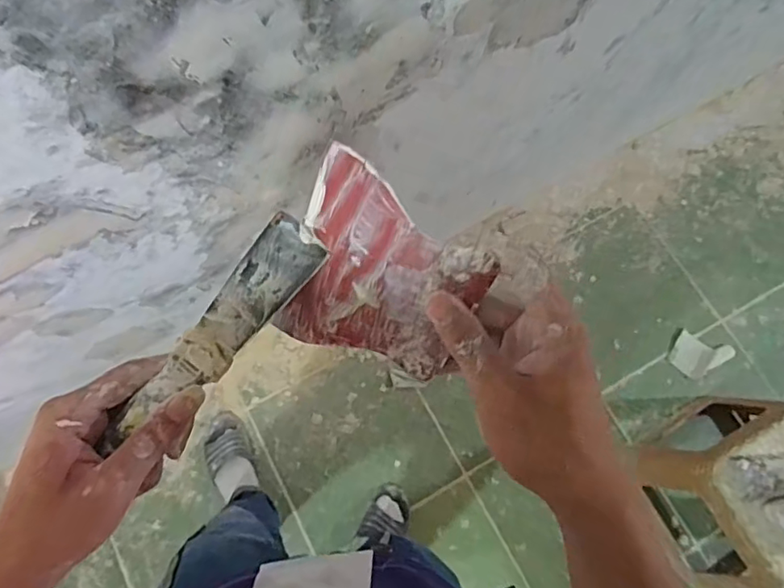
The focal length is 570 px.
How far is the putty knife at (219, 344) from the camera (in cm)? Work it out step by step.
Edges: (300, 222), (102, 457)
Actual span across the view ≈ 17.3 cm
Span in pixels = √((300 − 102)² + (457 − 222)²) = 307 px
Depth = focal length × actual span ÷ span in pixels = 570 × 17.3 ÷ 307 = 32.1 cm
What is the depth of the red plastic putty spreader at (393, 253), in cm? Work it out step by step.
Edges: (310, 199), (491, 285)
Actual span across the view ≈ 10.9 cm
Span in pixels = √((491 − 310)² + (285 − 199)²) = 200 px
Depth = focal length × actual span ÷ span in pixels = 570 × 10.9 ÷ 200 = 31.1 cm
